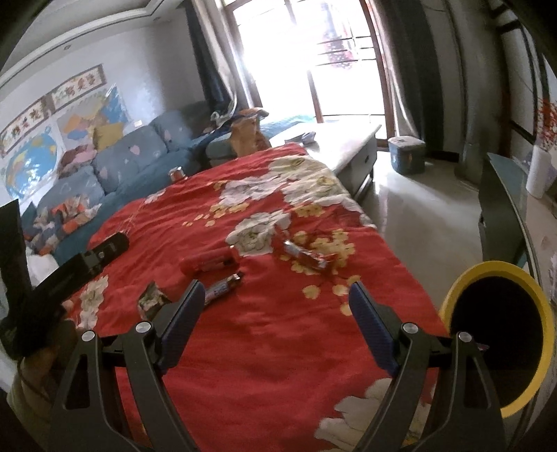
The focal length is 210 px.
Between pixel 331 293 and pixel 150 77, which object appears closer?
pixel 331 293

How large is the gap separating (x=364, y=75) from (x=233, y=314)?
7.476 feet

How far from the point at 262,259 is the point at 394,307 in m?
0.181

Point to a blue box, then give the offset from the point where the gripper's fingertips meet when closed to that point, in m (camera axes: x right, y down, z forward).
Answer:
(406,155), offset (0.948, -0.575, 1.169)

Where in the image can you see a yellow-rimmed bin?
(501, 334)

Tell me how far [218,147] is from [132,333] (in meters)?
1.945

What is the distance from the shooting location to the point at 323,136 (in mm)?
1198

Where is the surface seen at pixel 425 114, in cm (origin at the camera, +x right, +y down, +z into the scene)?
(116.7, -90.1, 120.0)

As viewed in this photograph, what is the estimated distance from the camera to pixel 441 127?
1.235 m

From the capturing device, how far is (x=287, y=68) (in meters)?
1.946

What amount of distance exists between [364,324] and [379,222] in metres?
1.156

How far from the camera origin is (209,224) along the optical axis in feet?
1.307

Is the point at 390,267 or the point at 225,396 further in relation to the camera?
the point at 390,267

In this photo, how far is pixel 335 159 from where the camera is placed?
0.883 meters

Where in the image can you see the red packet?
[211, 261]

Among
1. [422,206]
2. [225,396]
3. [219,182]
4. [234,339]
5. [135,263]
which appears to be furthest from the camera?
[422,206]

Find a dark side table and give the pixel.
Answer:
(501, 209)

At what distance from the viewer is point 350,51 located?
4.842 feet

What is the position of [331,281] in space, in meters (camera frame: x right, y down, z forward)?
(0.063, 0.061, 0.235)

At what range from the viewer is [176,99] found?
2.484m

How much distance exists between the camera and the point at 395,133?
5.239 ft
